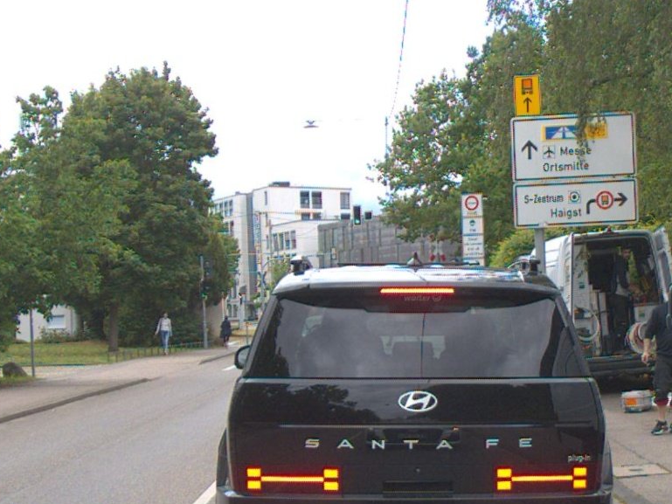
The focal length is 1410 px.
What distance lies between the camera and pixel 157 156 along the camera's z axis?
59.2m

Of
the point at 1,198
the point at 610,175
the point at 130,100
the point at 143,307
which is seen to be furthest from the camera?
the point at 143,307

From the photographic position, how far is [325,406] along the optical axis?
236 inches

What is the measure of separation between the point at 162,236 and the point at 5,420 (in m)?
39.8

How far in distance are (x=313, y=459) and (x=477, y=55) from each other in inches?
2319

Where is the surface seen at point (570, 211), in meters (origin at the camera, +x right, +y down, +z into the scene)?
(3.81, -0.62, 22.81)

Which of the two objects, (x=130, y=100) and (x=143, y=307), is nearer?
(x=130, y=100)

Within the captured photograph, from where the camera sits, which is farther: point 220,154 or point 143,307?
point 143,307

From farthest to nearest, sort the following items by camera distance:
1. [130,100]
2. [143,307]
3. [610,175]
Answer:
[143,307]
[130,100]
[610,175]

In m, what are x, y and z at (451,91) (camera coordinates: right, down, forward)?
(5.23, -6.91, 63.72)

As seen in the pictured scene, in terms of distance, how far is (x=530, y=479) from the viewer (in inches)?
236

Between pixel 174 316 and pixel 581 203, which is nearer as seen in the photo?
pixel 581 203

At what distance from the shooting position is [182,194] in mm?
59100

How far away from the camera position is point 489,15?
23687 mm

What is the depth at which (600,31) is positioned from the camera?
2221 centimetres

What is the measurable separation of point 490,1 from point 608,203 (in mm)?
3801

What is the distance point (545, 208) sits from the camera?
901 inches

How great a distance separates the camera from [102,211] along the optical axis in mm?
35662

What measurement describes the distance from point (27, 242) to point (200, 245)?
27.8 m

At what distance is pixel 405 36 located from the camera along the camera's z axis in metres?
25.4

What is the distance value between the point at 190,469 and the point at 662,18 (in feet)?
33.7

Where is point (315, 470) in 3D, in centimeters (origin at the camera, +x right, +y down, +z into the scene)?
(-9, 89, 598)

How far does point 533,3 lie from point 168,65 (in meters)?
38.3
